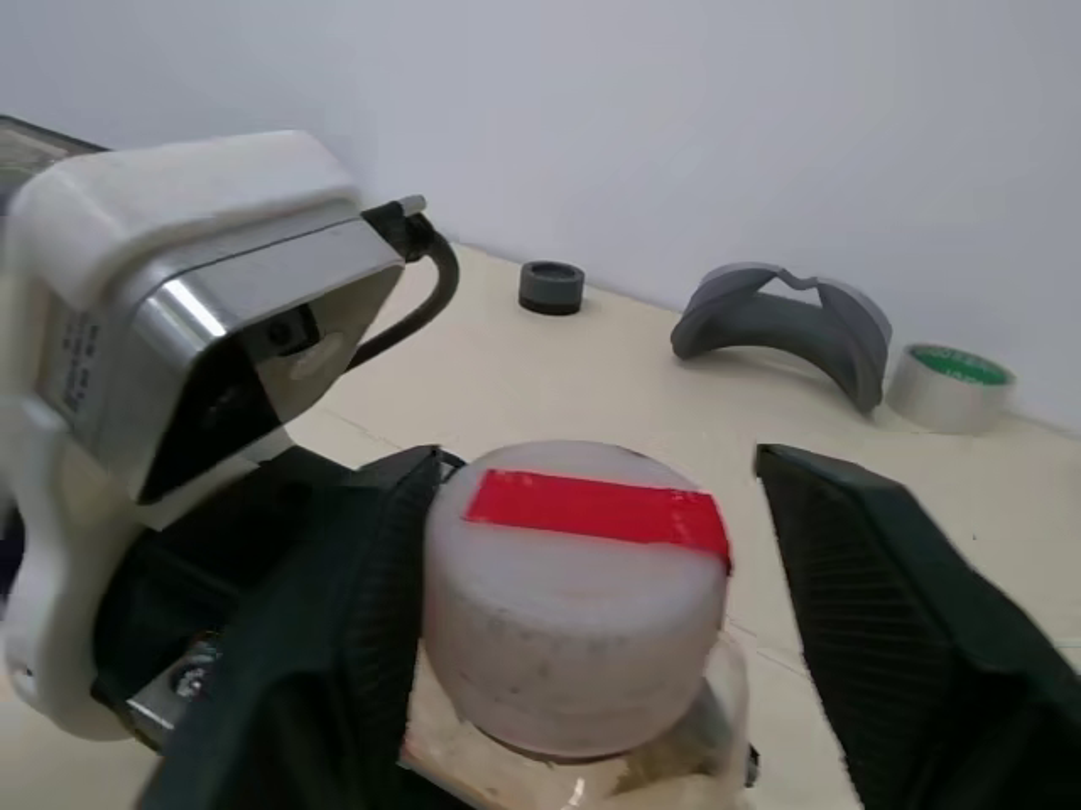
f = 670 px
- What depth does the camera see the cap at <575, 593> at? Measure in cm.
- 7.8 cm.
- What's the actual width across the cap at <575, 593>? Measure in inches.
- 1.4 in.
